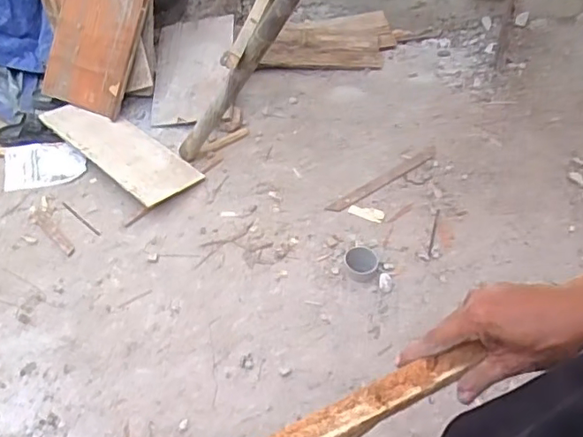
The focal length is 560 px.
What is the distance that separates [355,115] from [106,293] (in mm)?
1045

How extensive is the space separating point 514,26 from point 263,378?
180.4 cm

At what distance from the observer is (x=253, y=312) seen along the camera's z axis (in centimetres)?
155.4

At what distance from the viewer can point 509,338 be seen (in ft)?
1.71

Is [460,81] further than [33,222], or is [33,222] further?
[460,81]

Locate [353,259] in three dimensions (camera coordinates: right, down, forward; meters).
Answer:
(0.174, 0.115, 1.633)

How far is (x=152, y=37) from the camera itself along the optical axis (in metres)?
1.93

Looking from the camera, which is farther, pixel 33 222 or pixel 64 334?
pixel 33 222

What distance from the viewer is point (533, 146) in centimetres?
195.6

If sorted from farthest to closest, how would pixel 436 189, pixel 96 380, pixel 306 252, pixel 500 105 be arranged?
1. pixel 500 105
2. pixel 436 189
3. pixel 306 252
4. pixel 96 380

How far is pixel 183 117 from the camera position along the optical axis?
1942 mm

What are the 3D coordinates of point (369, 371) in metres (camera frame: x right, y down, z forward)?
(0.194, 0.383, 1.485)

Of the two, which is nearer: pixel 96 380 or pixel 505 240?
pixel 96 380

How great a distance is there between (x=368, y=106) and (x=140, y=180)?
0.86m

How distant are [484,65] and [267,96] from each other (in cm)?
88.6

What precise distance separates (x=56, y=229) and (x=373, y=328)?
0.97 metres

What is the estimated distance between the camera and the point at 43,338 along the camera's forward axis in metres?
1.48

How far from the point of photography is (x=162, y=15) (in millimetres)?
2083

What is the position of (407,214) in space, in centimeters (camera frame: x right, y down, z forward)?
(35.2, -1.7, 176.1)

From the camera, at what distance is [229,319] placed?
1547 mm

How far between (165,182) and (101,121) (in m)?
0.38

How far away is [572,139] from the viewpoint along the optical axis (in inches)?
77.49

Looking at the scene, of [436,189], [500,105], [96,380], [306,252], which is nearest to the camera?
[96,380]
